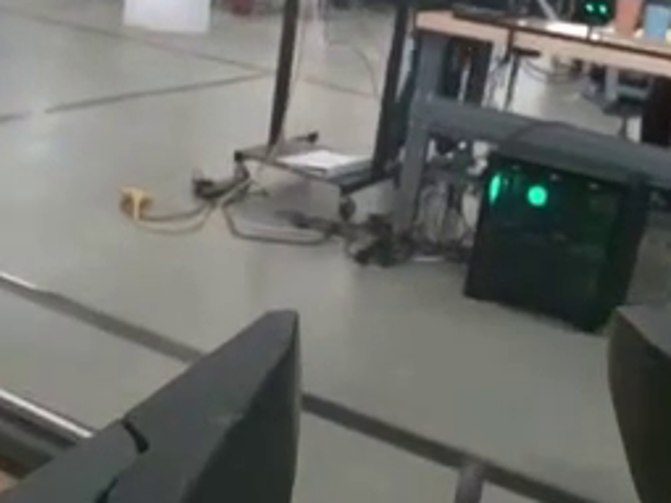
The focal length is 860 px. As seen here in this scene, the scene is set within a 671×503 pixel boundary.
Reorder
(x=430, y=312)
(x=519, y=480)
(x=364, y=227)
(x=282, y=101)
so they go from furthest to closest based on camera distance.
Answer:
1. (x=282, y=101)
2. (x=364, y=227)
3. (x=430, y=312)
4. (x=519, y=480)

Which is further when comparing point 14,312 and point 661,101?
point 661,101

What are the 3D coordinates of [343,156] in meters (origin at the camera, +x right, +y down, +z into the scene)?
(0.037, -0.407, 3.619)

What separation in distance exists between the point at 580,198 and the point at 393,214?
0.78 metres

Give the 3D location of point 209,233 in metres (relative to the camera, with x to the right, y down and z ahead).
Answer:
(-0.438, -0.069, 3.014)

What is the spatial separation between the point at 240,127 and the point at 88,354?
2306 millimetres

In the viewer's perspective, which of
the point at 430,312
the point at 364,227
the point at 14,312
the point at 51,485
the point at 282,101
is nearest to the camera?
the point at 51,485

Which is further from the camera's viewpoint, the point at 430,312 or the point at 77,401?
the point at 430,312

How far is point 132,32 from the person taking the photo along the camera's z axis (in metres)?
5.95

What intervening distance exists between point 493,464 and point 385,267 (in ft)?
3.65

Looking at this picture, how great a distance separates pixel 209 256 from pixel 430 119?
0.87 metres

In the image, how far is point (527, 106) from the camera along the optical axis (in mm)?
3184

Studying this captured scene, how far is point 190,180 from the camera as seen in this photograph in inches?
137.70

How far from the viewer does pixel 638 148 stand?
8.488ft

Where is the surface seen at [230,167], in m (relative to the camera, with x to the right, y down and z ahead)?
(-0.451, -0.369, 3.707)

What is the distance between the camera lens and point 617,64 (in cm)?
251.0

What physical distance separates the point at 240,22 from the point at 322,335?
430.2 centimetres

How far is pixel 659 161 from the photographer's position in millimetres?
2559

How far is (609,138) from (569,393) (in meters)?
0.84

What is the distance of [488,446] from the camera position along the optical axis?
200.4 cm

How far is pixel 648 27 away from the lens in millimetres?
2780

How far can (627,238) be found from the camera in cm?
264.6

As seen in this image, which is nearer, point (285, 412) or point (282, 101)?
point (285, 412)
